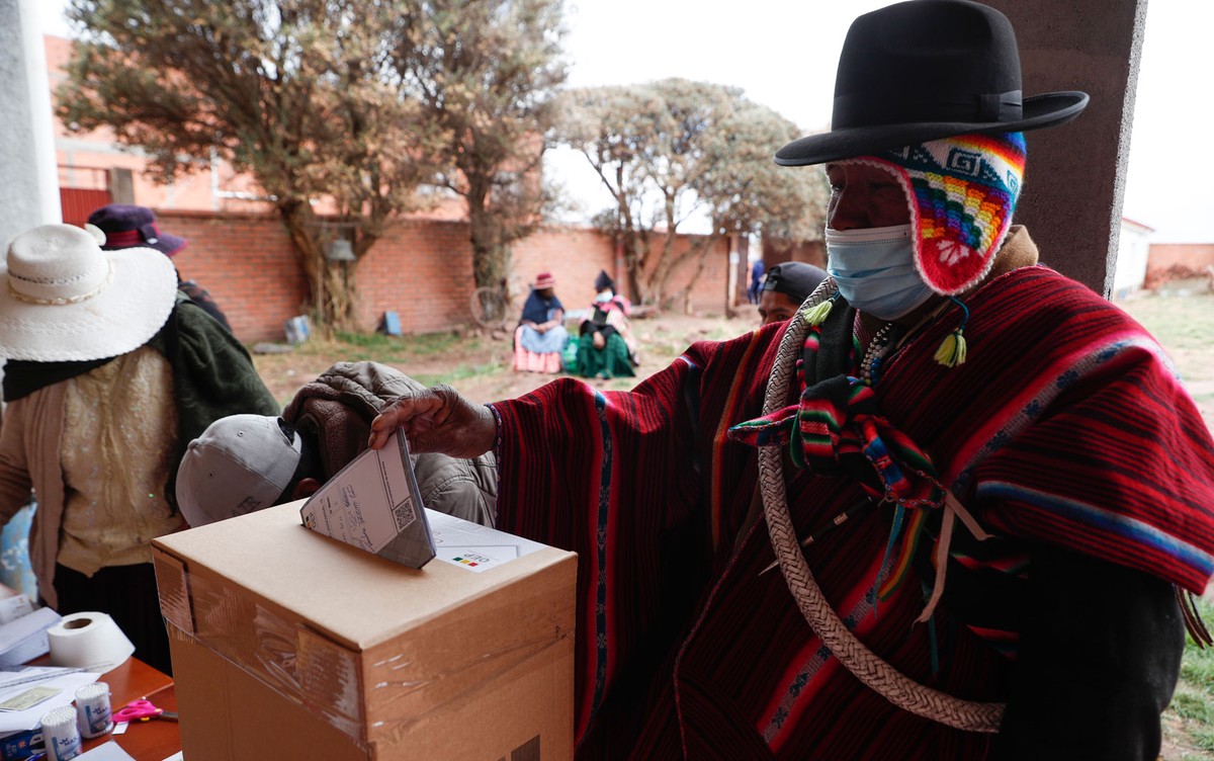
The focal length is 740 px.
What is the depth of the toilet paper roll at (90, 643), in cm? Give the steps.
Edges: (49, 647), (134, 647)
Physical span parallel to the image plane ≈ 20.3 cm
Span in pixels = 134 - 49 = 85 px
Distance = focal length * physical span / span in pixels = 740 * 20.3 / 85 = 176.7 cm
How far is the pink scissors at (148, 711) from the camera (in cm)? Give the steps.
Edges: (112, 717), (177, 714)
Physical span parallel to the image plane ≈ 13.9 cm
Span in pixels = sqrt((177 - 112)^2 + (717 - 714)^2) = 65 px
Distance = focal length * physical span / span in pixels = 740 * 13.9 / 65 = 158.2 cm
